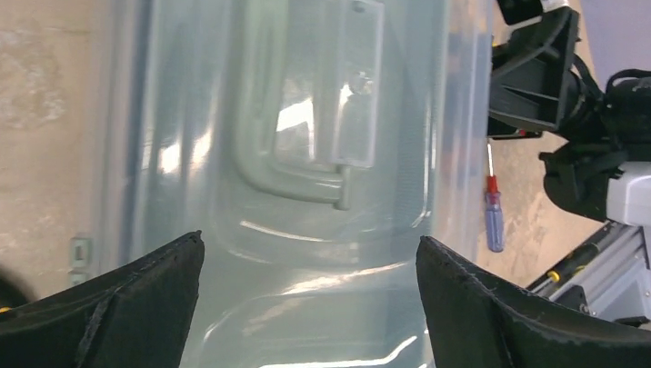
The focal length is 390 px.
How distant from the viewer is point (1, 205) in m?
0.297

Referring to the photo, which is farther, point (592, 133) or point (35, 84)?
point (592, 133)

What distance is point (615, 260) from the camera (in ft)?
2.185

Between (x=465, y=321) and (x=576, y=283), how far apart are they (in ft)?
2.104

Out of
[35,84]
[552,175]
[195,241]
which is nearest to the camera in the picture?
[195,241]

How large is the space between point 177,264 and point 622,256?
0.787 meters

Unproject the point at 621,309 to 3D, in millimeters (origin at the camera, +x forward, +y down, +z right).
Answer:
(682, 216, 507)

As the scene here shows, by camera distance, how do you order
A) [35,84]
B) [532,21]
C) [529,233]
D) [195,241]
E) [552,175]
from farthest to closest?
[529,233]
[552,175]
[532,21]
[35,84]
[195,241]

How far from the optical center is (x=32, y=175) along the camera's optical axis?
30.5 centimetres

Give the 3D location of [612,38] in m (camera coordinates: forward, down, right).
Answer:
(0.611, -0.228, 0.448)

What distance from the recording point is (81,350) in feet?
0.246

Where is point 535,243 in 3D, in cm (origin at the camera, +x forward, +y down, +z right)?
(57.6, 8.6, 30.2)

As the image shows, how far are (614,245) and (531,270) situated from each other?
0.208 meters

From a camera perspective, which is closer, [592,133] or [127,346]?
[127,346]

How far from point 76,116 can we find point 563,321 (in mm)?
354

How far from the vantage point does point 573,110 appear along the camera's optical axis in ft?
1.044

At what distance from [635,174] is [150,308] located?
0.396 meters

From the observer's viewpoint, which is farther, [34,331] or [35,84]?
[35,84]

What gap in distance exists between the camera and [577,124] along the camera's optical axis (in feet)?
1.149

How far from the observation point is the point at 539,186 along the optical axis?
57.5 cm

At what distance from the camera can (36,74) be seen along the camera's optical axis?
0.993 feet

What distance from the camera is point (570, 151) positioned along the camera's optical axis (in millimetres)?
367

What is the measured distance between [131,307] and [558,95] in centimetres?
31.3
